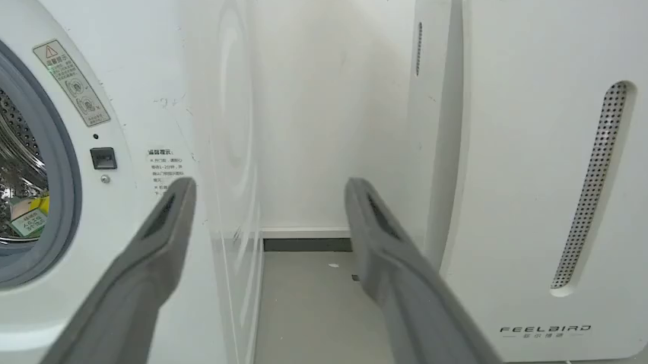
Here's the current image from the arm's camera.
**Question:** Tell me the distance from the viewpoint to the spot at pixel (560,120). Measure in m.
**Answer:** 0.491 m

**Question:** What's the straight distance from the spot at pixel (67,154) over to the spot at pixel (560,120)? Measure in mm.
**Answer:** 558 mm

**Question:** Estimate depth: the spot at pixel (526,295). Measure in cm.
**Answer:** 62.0 cm

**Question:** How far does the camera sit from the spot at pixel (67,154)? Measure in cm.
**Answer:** 33.3 cm

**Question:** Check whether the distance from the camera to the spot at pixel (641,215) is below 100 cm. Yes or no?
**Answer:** yes

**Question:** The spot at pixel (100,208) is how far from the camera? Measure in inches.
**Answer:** 14.1 in

